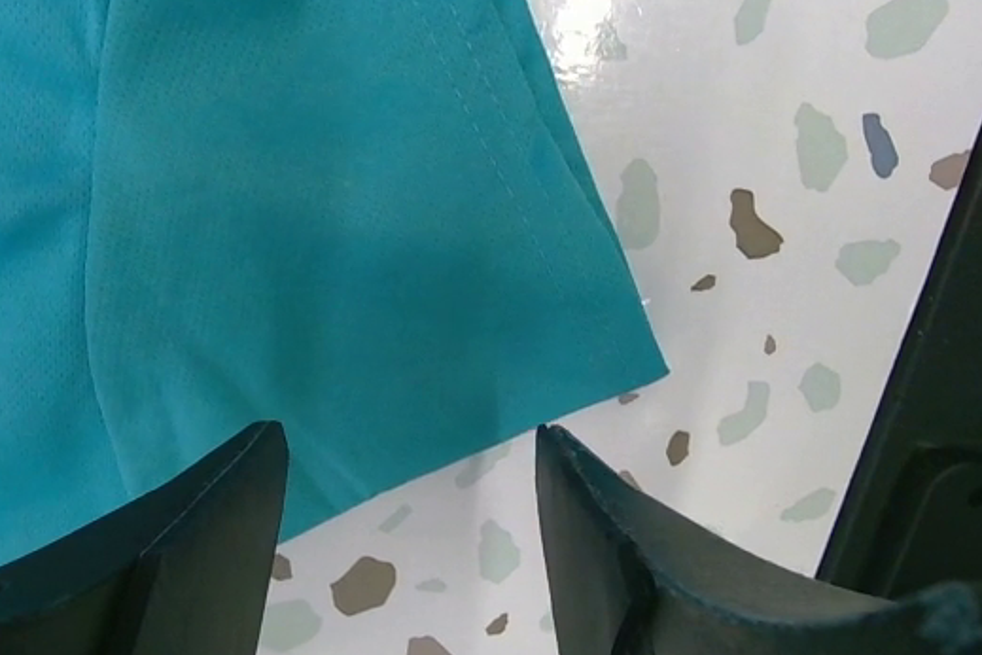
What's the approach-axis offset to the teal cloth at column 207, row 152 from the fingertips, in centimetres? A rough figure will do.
5 centimetres ahead.

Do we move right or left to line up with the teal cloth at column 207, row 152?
Left.

